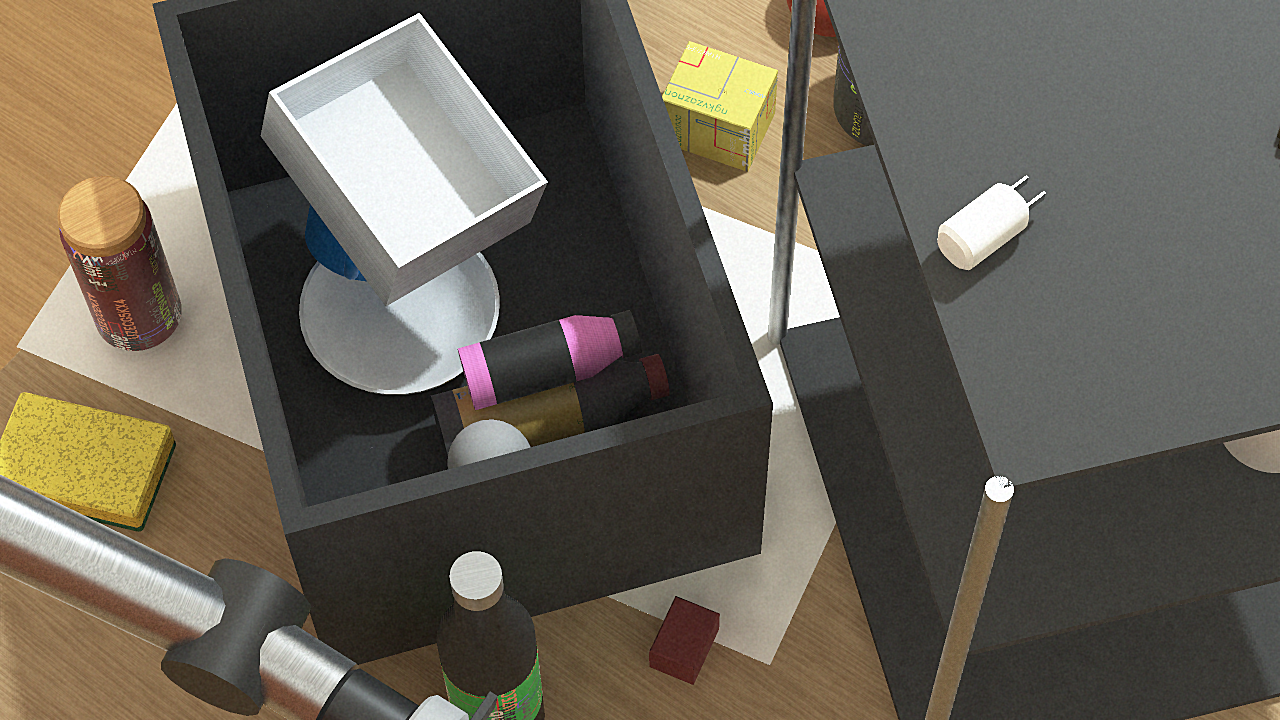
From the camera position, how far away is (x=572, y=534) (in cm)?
157.8

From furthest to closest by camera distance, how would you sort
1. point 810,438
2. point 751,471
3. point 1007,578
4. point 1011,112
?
1. point 810,438
2. point 751,471
3. point 1007,578
4. point 1011,112

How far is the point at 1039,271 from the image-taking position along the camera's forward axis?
128.5 cm

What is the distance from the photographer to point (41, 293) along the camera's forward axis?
2.723 meters

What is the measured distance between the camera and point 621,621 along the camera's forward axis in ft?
5.482

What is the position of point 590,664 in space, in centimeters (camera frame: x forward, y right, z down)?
(165.6, -3.3, 20.2)

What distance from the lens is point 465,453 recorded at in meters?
1.637

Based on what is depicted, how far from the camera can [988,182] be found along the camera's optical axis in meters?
1.311

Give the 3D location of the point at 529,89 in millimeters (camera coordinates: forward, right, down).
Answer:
(1831, -81, -198)

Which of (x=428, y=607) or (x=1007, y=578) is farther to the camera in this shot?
(x=428, y=607)

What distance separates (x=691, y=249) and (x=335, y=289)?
32.5 centimetres

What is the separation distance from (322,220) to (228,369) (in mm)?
140

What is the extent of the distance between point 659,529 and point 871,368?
195 mm

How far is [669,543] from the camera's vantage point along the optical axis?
1.634 m

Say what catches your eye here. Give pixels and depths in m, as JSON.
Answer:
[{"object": "bottle", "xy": [546, 356], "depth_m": 1.655}, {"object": "sponge", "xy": [87, 458], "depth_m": 1.703}]

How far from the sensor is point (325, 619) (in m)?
1.580

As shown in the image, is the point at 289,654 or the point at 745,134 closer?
the point at 289,654

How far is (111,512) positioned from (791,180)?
51.2 centimetres
